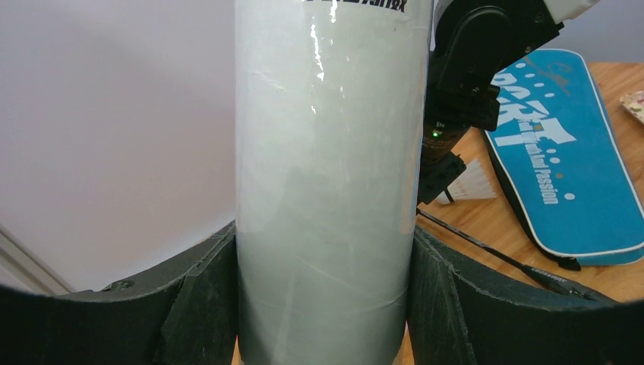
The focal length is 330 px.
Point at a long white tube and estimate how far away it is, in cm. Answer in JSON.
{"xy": [326, 168], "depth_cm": 8.5}
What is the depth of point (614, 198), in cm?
37.6
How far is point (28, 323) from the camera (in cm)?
4.3
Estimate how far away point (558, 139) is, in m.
0.497
